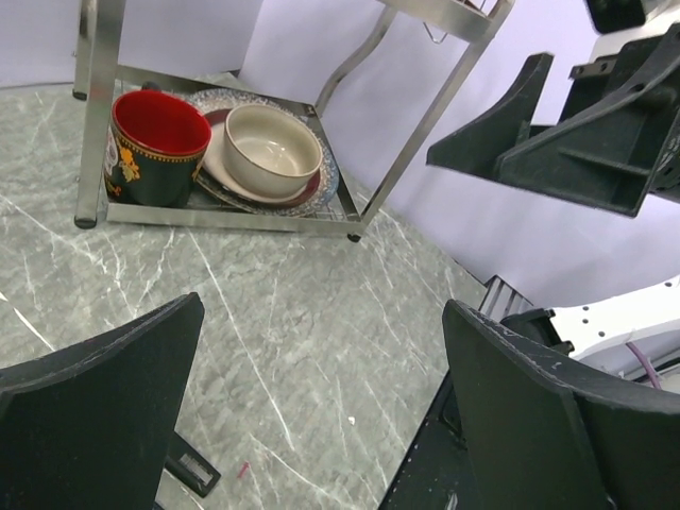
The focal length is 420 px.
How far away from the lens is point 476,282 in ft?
2.593

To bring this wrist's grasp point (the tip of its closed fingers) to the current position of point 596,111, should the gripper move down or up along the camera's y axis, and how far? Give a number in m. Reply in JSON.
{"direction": "up", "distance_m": 0.094}

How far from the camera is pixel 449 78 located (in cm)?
51.9

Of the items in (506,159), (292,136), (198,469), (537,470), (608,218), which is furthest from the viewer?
(608,218)

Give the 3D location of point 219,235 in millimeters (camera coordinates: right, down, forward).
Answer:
(-164, -31, 571)

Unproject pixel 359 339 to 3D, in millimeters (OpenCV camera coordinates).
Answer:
(28, 110, 563)

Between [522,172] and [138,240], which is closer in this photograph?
[522,172]

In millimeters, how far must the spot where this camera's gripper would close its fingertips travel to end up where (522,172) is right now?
139

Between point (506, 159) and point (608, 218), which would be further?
point (608, 218)

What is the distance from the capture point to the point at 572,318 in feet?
1.644

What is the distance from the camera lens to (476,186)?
774 mm

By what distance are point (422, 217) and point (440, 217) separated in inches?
1.52

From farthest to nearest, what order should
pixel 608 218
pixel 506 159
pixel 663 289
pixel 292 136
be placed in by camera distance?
pixel 608 218 > pixel 292 136 > pixel 663 289 > pixel 506 159

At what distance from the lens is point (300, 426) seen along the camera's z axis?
0.445 m

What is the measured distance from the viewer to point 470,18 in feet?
1.478

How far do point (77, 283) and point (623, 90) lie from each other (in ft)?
1.618

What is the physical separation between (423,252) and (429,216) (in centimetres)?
11.1

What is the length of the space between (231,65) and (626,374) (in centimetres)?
100.2

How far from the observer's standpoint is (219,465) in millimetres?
384

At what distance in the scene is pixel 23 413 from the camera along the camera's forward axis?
0.066 metres

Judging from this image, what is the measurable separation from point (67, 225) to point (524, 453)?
0.530 meters

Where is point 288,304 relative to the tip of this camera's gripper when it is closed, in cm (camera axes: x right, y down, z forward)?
(-6.0, 4.4, 39.8)

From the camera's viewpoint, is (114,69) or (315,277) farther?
(315,277)

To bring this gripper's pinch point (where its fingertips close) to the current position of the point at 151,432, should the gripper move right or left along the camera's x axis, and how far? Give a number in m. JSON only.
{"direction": "left", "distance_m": 0.044}

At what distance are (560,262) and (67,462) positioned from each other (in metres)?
0.819

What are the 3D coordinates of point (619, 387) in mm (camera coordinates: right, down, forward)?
(51, 23, 74)

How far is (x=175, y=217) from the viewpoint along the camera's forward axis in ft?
1.696
